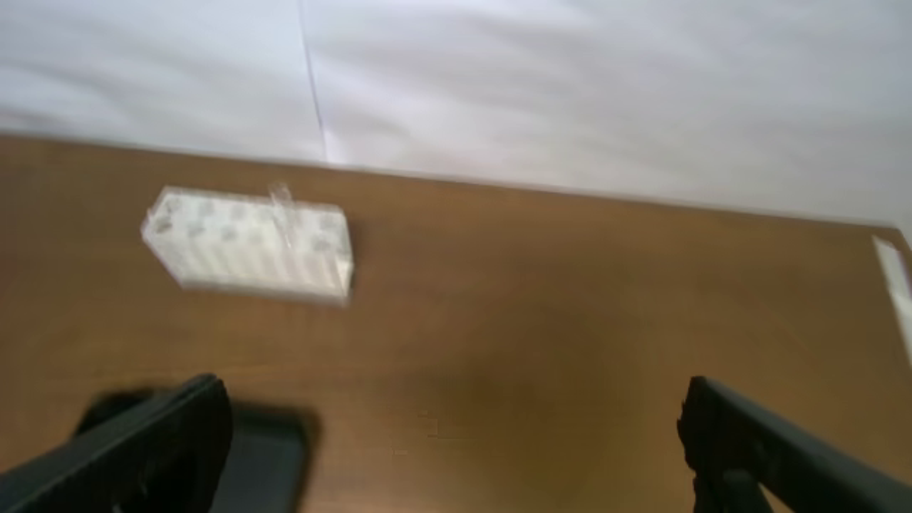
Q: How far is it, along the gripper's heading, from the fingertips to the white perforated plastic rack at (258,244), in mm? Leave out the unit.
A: 302
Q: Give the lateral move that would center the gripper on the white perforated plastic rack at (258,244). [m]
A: 0.211 left
